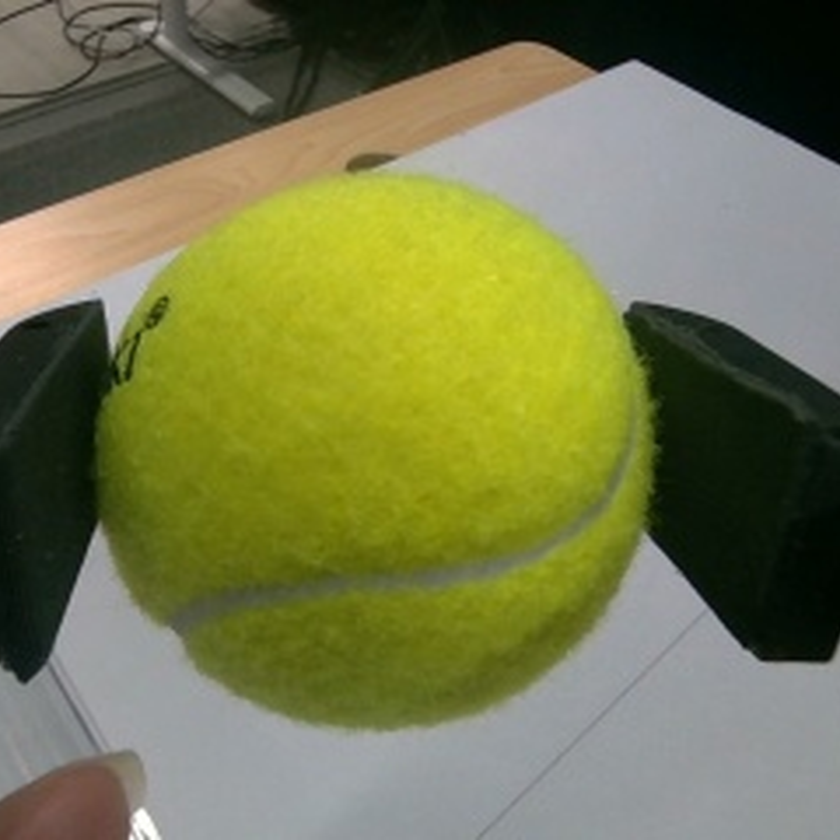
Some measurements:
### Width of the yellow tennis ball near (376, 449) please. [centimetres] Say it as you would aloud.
Seven centimetres.

